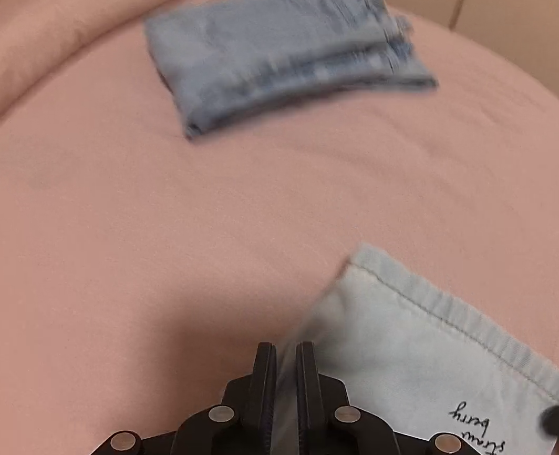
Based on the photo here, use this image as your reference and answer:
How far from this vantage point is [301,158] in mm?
194

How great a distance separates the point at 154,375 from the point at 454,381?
0.129m

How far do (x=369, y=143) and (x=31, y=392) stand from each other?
0.817 feet

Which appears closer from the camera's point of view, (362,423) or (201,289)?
(362,423)

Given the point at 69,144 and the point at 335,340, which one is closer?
the point at 335,340

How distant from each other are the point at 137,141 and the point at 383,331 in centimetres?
18.8

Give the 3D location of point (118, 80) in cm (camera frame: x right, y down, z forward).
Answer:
(-14.6, -13.8, 24.9)

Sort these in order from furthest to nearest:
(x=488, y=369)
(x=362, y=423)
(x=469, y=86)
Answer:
(x=469, y=86), (x=488, y=369), (x=362, y=423)

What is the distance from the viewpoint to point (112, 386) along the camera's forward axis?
0.388 feet

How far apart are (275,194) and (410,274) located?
0.083 m

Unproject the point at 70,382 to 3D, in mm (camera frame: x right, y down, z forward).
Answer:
(-101, 69, 117)

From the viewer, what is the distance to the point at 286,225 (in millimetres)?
166

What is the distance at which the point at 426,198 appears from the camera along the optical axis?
184 millimetres

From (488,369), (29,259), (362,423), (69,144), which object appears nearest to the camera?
(362,423)

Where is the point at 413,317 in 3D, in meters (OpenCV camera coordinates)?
(0.058, 0.038, 0.128)

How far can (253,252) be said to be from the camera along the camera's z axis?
6.17 inches

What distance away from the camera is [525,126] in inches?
9.93

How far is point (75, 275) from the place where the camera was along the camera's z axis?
0.146 m

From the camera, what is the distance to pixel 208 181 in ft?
0.593

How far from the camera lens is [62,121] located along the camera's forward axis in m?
0.218

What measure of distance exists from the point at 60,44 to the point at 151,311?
0.343 metres

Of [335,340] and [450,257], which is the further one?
[450,257]

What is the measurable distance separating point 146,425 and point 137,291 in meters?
0.063
